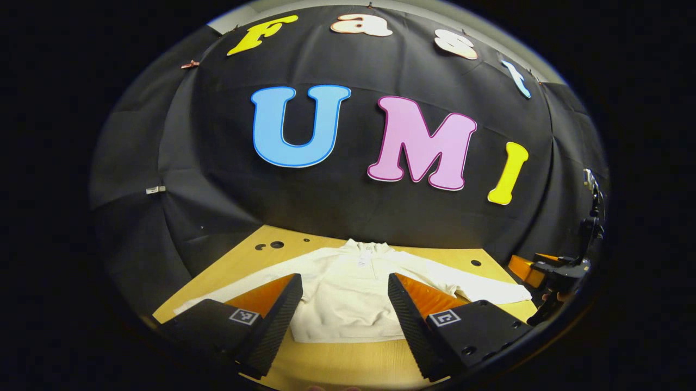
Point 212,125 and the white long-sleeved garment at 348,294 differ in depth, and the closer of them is the white long-sleeved garment at 348,294.
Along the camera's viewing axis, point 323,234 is 26.7 inches out.
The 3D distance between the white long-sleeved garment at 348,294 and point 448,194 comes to 18.8 inches.
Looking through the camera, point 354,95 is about 17.5 inches away.
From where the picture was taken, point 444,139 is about 17.8 inches away.
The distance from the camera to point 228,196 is 24.8 inches.
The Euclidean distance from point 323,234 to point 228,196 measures 18.0 inches.
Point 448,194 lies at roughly 20.8 inches from the camera.
